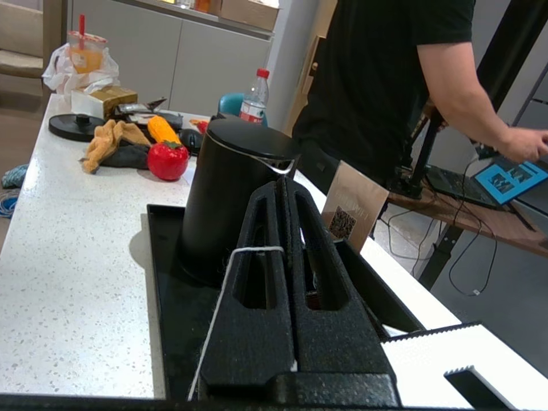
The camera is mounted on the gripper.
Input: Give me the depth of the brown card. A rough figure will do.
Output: 511 millimetres
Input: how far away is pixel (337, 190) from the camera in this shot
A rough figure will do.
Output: 539 millimetres
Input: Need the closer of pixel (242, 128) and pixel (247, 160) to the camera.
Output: pixel (247, 160)
